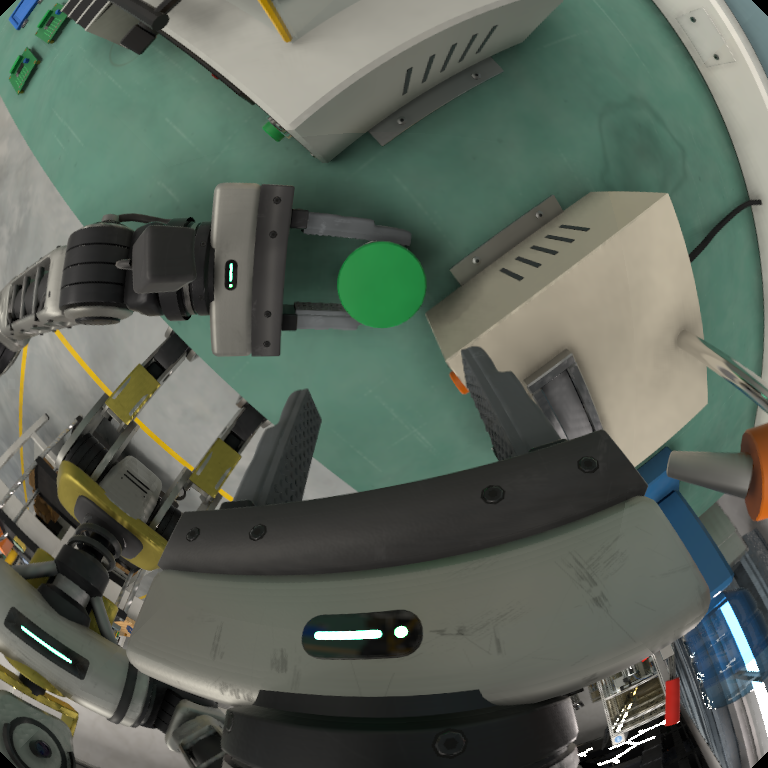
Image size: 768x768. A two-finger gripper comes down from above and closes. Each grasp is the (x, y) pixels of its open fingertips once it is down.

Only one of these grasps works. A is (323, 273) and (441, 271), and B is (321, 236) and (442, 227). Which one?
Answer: A

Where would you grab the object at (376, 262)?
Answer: [[329, 280], [436, 277]]

